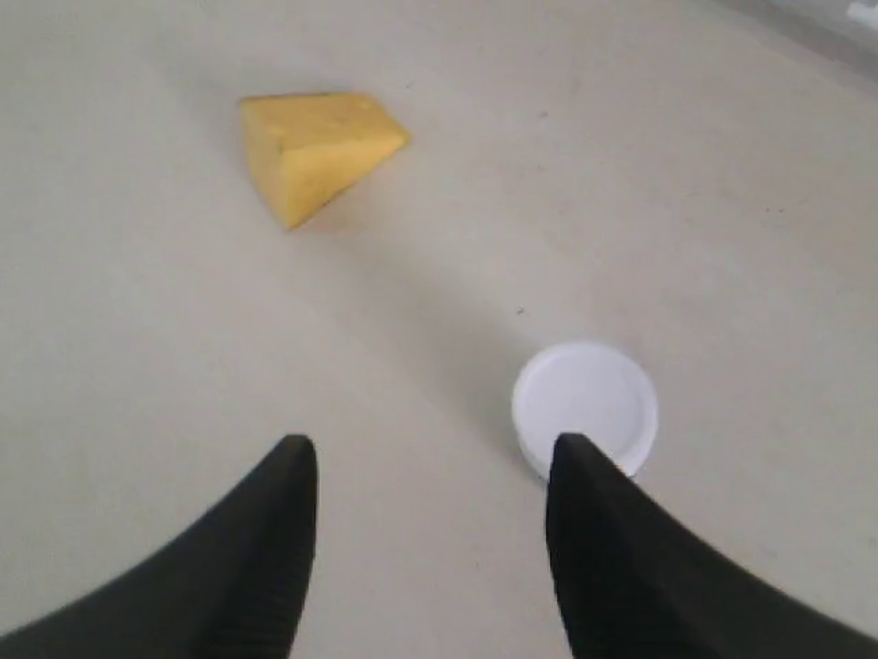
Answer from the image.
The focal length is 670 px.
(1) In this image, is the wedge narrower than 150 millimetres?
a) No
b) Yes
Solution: b)
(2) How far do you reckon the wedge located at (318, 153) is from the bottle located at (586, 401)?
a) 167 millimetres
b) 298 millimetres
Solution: a)
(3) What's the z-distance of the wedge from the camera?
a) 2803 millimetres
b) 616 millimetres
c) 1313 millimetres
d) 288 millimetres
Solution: d)
